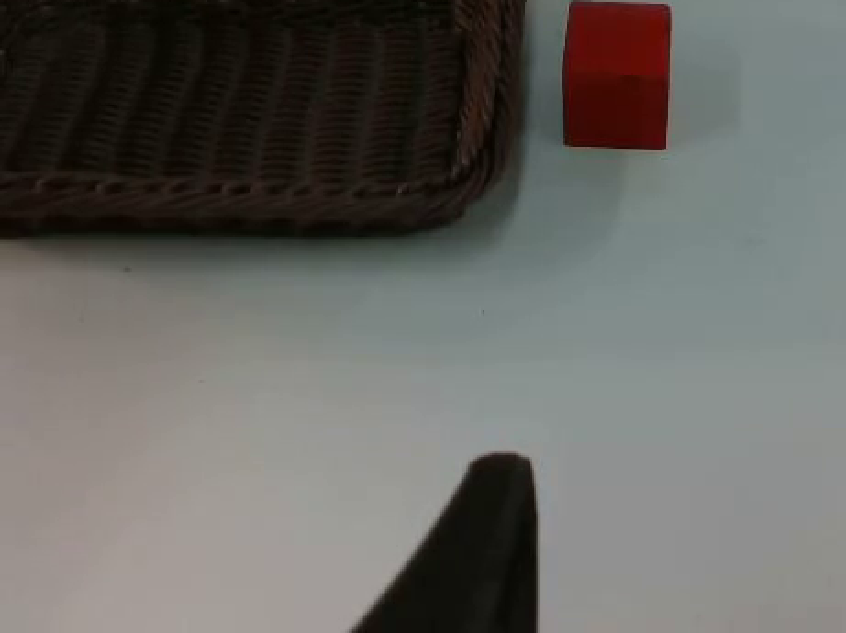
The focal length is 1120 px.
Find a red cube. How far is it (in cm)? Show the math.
Location: (617, 76)
Endpoints: (613, 147), (618, 2)
Apparent size = sqrt((618 - 613)^2 + (147 - 2)^2) = 145 px
True size ≈ 6.6 cm
Depth = focal length * true size / apparent size = 1120 * 6.6 / 145 = 51.0 cm
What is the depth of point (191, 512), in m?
0.410
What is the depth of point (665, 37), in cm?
50.0
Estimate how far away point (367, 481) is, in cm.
41.6
